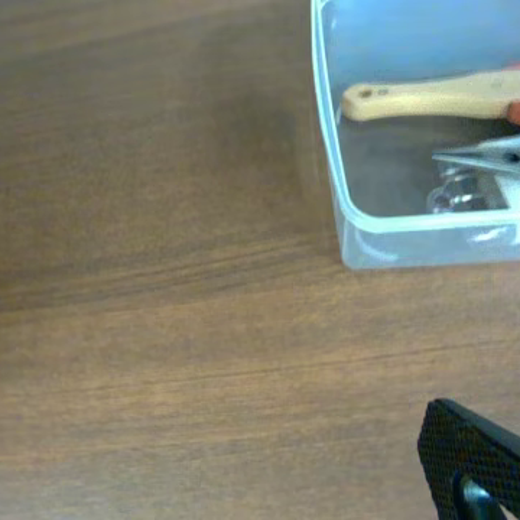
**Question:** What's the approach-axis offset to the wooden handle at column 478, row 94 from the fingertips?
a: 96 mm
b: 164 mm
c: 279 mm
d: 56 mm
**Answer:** c: 279 mm

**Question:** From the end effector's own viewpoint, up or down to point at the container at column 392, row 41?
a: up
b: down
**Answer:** a: up

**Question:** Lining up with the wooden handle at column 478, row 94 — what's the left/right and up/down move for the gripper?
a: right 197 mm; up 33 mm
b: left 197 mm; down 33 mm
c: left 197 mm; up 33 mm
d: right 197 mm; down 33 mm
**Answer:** a: right 197 mm; up 33 mm

